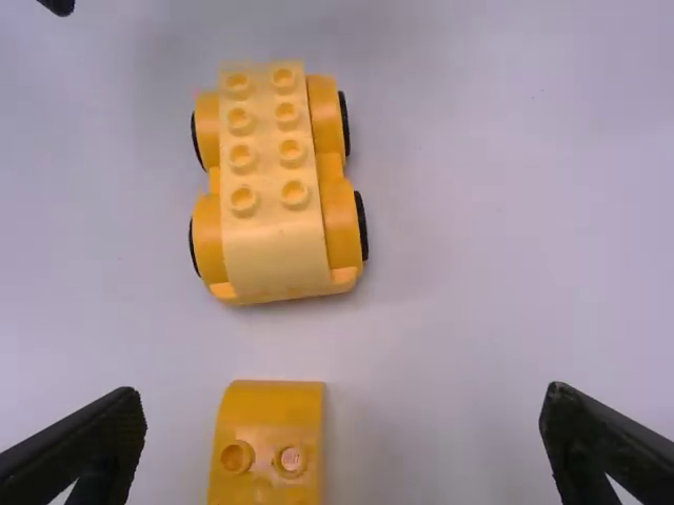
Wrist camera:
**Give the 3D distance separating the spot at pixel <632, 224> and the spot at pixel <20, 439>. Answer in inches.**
9.7 inches

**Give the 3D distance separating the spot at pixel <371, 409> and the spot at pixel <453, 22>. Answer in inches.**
7.7 inches

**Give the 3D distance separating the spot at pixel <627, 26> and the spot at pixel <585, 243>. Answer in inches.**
5.1 inches

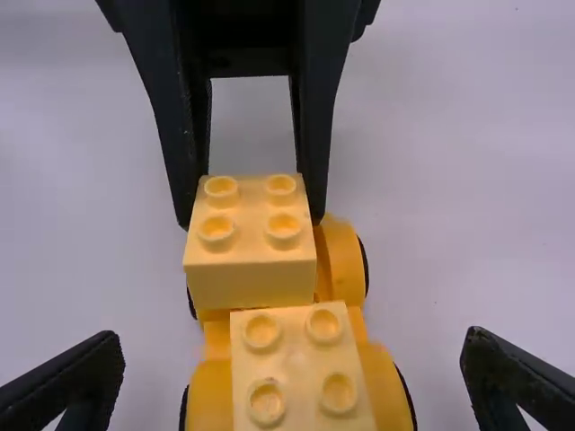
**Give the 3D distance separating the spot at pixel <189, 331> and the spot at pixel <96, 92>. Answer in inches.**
7.2 inches

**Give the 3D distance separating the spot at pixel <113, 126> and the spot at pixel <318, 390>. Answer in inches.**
7.6 inches

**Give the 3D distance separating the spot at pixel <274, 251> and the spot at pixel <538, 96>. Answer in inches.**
9.8 inches

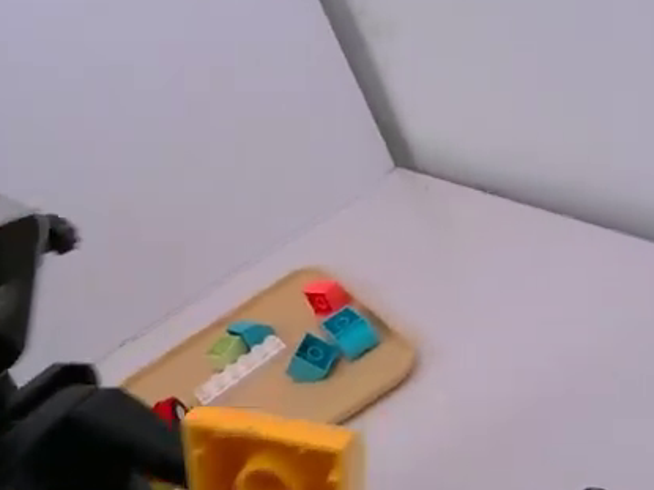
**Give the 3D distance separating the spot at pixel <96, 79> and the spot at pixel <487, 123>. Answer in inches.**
16.7 inches

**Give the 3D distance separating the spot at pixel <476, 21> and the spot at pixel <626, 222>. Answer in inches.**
8.8 inches

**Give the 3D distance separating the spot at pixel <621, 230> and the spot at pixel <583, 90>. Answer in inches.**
5.2 inches

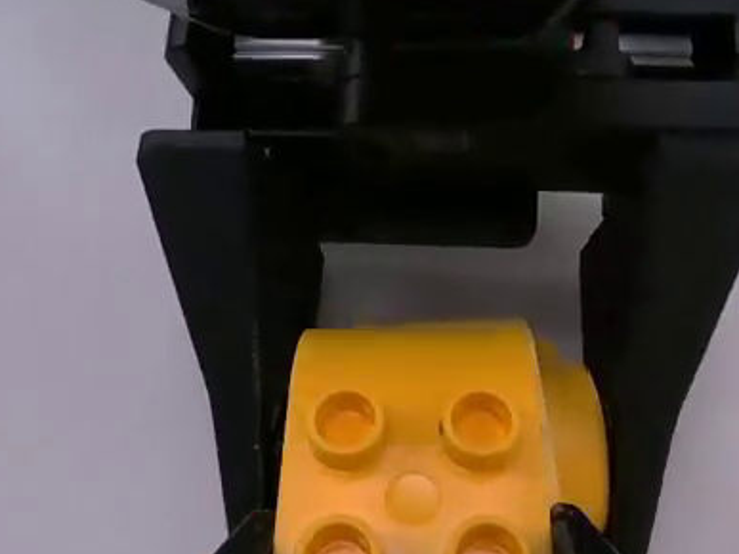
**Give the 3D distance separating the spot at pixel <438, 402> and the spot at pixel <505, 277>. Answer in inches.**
4.0 inches

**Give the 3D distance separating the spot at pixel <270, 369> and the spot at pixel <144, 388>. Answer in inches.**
2.4 inches

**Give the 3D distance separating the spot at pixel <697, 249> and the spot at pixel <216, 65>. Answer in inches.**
3.3 inches

